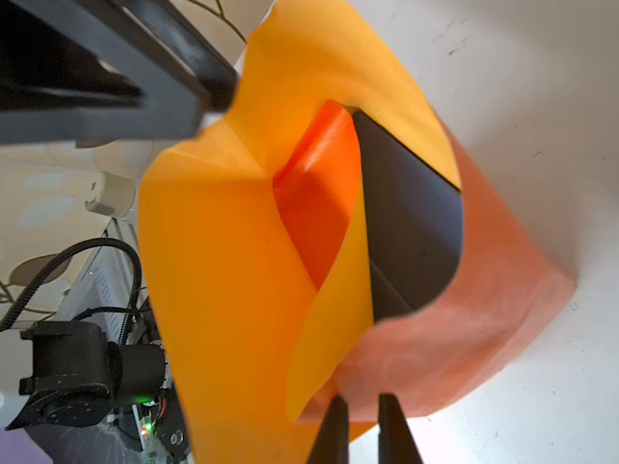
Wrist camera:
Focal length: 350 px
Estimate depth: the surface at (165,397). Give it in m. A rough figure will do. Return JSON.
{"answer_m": 0.45}
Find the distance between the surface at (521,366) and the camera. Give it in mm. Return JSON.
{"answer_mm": 230}
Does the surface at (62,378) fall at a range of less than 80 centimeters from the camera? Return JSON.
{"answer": true}
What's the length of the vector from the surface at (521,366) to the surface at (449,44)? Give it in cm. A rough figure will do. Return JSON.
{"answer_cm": 27}
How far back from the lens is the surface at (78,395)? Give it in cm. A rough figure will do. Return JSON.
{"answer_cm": 38}
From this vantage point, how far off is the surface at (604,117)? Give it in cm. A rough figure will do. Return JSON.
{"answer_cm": 22}
